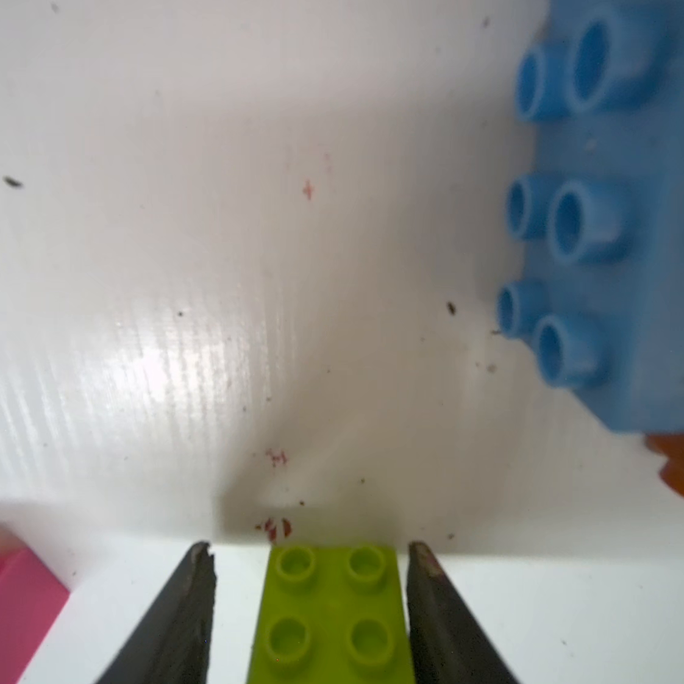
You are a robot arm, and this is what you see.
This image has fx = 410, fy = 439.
The gripper needs to line up with the lime brick at column 331, row 627; what side-to-side move does that take?
right 0.4 centimetres
Estimate the camera's range to the lime brick at column 331, row 627.
A) 2.2 centimetres
B) 7.7 centimetres
C) 4.1 centimetres
D) 1.2 centimetres
B) 7.7 centimetres
